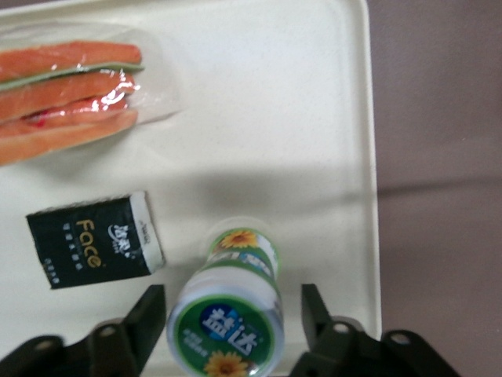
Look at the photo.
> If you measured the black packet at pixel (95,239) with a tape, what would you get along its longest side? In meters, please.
Roughly 0.074 m.
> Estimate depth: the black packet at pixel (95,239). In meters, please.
The camera is 0.189 m from the black packet at pixel (95,239).
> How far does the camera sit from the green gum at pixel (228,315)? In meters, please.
I'd estimate 0.130 m.
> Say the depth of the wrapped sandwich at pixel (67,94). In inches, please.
5.9 in.
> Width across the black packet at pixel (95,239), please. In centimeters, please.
Probably around 5.2 cm.
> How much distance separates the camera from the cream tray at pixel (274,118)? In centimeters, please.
Roughly 19.5 cm.
